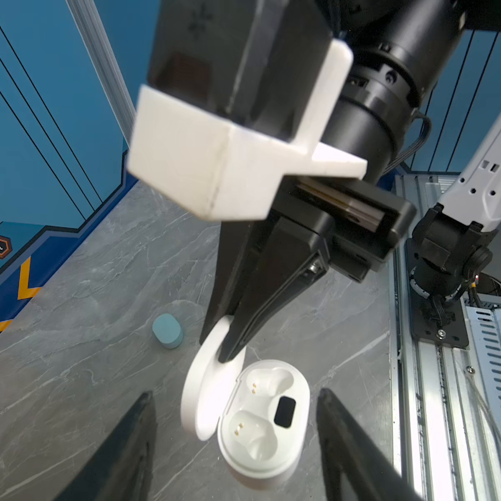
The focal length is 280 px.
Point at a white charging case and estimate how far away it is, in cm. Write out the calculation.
Position in the image: (264, 426)
Edge pixels: (191, 365), (301, 451)
Span in pixels = sqrt((301 - 191)^2 + (451 - 365)^2) = 140 px
Physical span ≈ 6.5 cm
Distance from the camera = focal length * physical span / span in pixels = 280 * 6.5 / 140 = 13.0 cm
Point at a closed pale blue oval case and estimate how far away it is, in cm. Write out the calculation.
Position in the image: (168, 330)
Edge pixels: (159, 315), (176, 347)
Span in pixels = sqrt((176 - 159)^2 + (347 - 315)^2) = 36 px
Physical span ≈ 6.1 cm
Distance from the camera = focal length * physical span / span in pixels = 280 * 6.1 / 36 = 47.4 cm
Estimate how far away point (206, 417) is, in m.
0.138
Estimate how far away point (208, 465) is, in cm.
35.9
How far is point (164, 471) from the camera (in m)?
0.362
